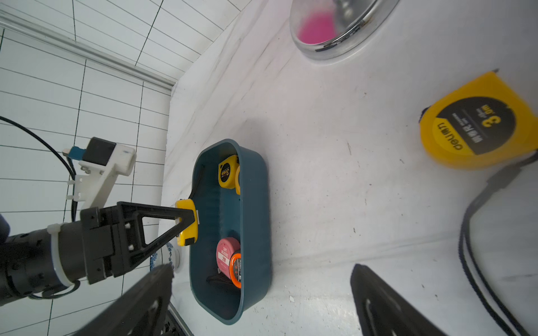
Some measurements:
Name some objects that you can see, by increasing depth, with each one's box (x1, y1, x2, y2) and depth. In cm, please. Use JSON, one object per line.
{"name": "orange tape measure", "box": [229, 250, 242, 288], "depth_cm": 29.0}
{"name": "pink tape measure", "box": [216, 237, 240, 279], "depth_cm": 33.8}
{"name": "dark teal plastic bin", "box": [190, 139, 271, 325], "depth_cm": 39.4}

